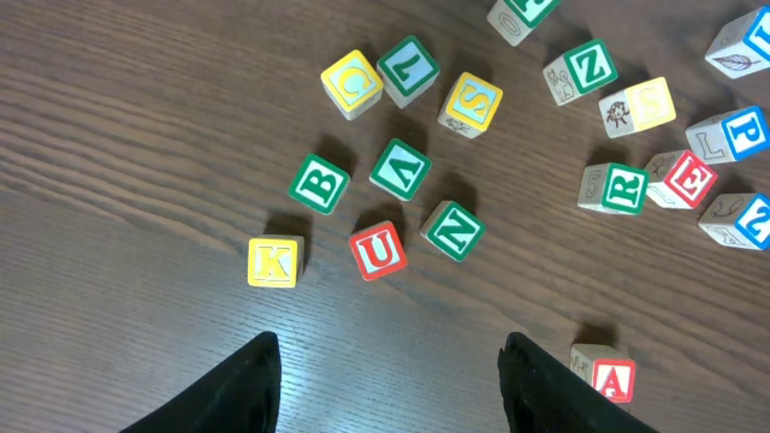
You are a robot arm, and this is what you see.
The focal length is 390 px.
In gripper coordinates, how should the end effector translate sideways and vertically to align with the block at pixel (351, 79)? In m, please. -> Left: 0.022 metres; up: 0.042 metres
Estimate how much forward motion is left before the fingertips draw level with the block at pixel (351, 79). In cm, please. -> Approx. 18.7 centimetres
